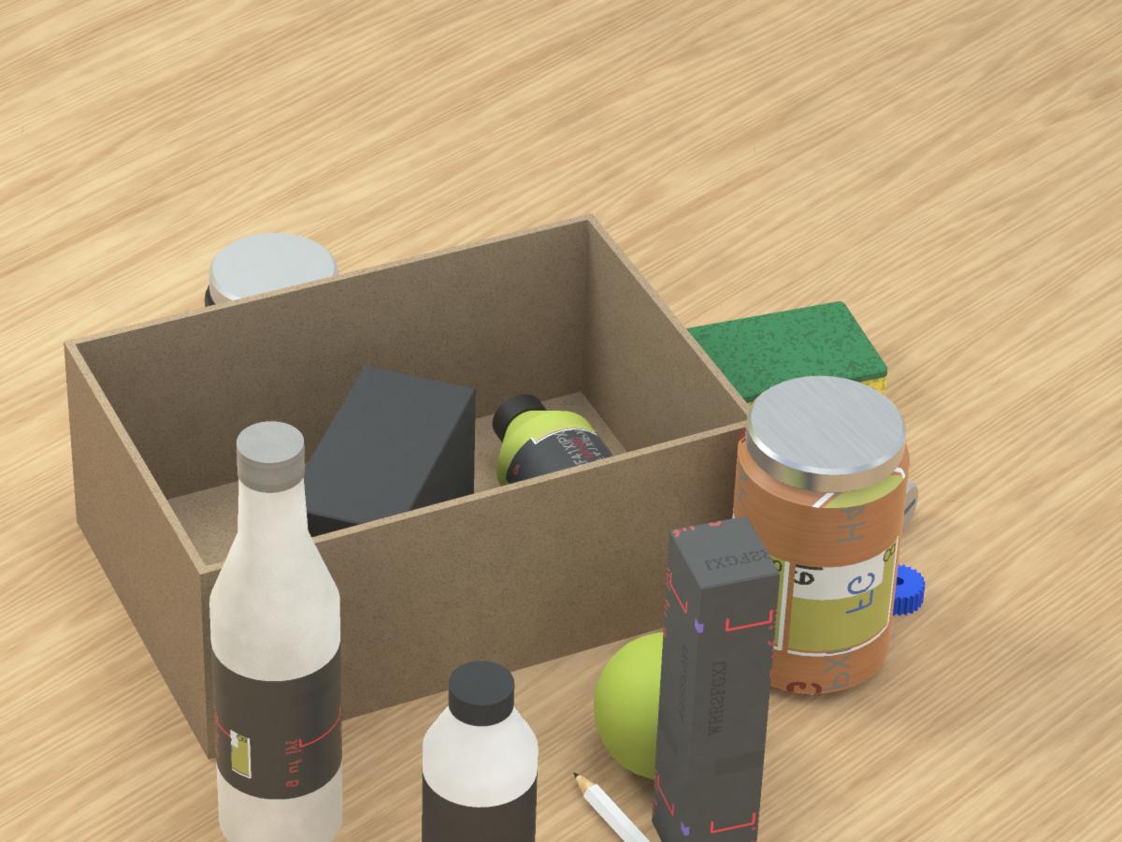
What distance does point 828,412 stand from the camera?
1740mm

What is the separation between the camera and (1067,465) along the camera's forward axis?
6.396ft

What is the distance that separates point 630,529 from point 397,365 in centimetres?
20.1

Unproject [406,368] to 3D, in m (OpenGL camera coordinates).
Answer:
(-0.084, 0.029, -1.919)

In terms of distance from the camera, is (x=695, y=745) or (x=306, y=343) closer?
(x=695, y=745)

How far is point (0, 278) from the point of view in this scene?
2.060 meters

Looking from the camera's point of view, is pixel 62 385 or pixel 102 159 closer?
pixel 62 385

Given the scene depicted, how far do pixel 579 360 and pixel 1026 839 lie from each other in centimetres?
40.8

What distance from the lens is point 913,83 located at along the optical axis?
2.254 meters

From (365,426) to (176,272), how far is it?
29.6 centimetres

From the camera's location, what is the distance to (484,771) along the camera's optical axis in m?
1.606

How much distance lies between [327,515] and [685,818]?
0.243m

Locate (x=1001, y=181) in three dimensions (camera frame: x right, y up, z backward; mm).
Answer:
(270, 146, -2169)

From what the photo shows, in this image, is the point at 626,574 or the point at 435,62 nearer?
the point at 626,574

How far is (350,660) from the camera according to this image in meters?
1.748

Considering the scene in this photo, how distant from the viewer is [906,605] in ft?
6.044

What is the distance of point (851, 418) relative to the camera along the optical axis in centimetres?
173.7

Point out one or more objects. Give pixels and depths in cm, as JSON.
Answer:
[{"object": "jar", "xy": [827, 524], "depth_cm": 171.9}]
